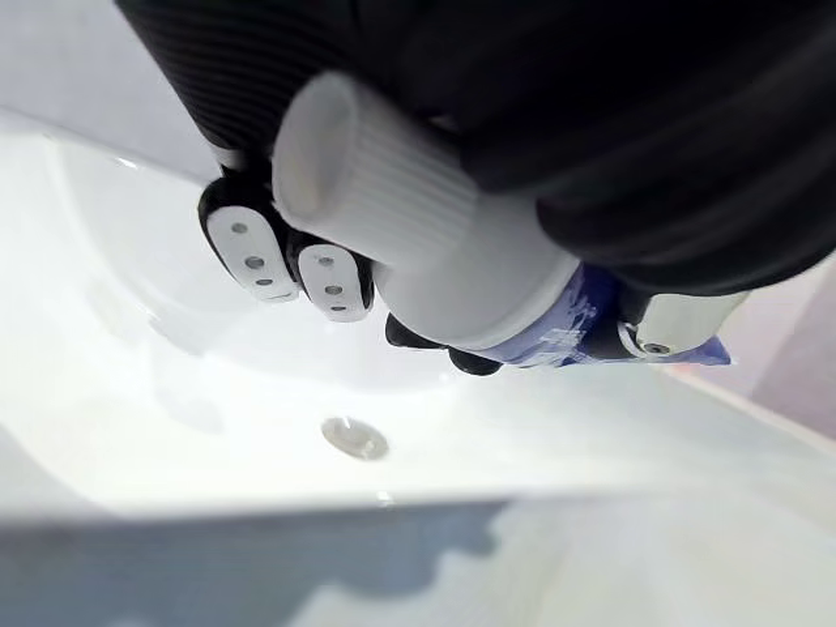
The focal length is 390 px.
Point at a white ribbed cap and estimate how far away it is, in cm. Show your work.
Pixel: (363, 182)
Endpoints: (283, 125), (458, 242)
Apparent span = sqrt((458 - 283)^2 + (242 - 125)^2) = 211 px
True span: about 3.4 cm
Distance = focal length * true span / apparent span = 390 * 3.4 / 211 = 6.3 cm
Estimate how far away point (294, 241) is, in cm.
9.0
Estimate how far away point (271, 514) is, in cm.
13.1
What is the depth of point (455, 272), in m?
0.08
